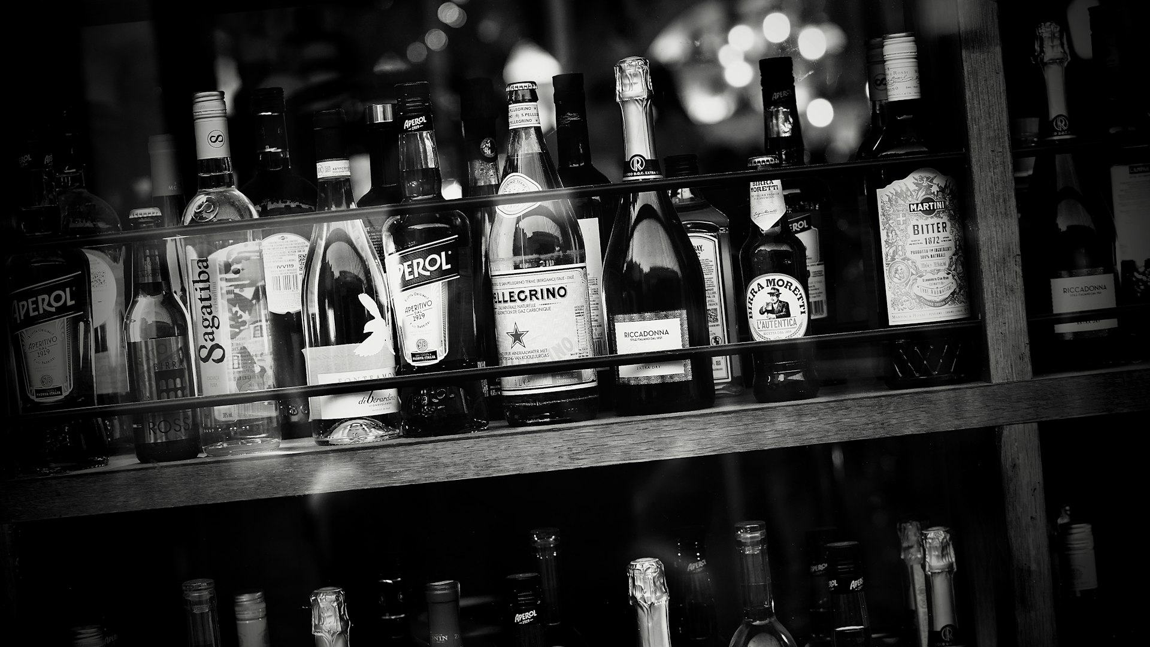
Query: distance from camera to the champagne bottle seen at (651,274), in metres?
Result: That's 1.126 metres.
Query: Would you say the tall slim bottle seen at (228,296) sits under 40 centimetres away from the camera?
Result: no
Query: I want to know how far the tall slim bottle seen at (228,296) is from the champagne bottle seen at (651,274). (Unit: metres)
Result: My estimate is 0.372 metres.
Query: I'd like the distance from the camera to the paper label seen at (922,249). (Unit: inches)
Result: 40.7 inches.
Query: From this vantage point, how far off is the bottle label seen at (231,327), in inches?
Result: About 41.3 inches from the camera.
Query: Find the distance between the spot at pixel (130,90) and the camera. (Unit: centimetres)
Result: Close to 119.3 centimetres.
